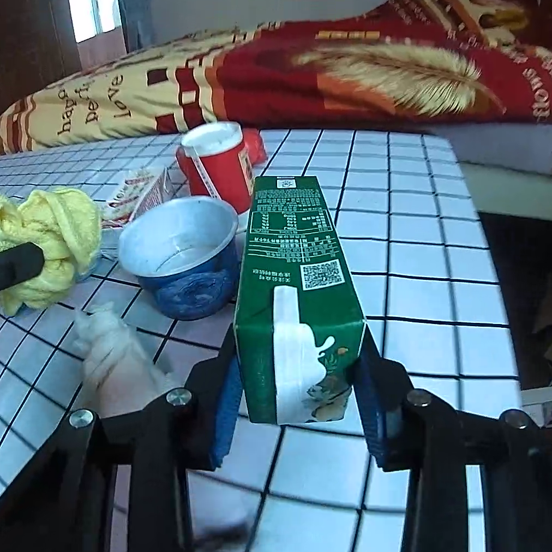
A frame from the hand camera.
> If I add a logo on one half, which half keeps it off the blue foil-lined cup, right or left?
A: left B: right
B: right
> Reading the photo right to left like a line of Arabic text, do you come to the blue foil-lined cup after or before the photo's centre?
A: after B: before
A: after
